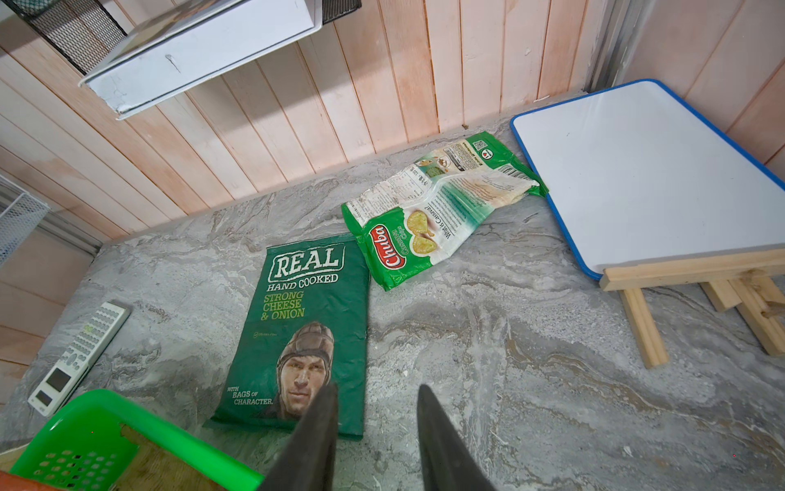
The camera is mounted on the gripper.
What forward distance along the gripper's axis separates the fingertips from the dark green bag near (301,348)? Measure in mm.

202 millimeters.

How far must I translate sideways so my jaws align with the dark green bag near (301,348)? Measure in mm.

Left: 103 millimeters.

